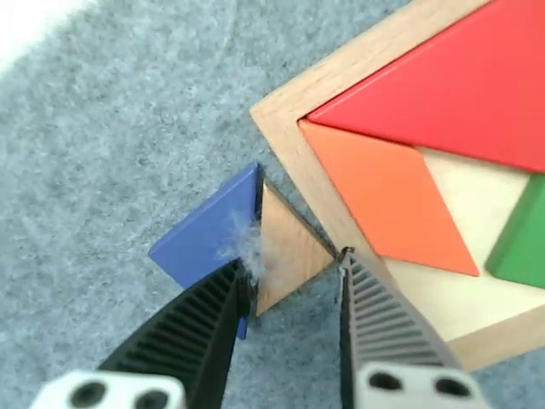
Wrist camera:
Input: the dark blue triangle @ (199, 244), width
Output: 1.7 centimetres.
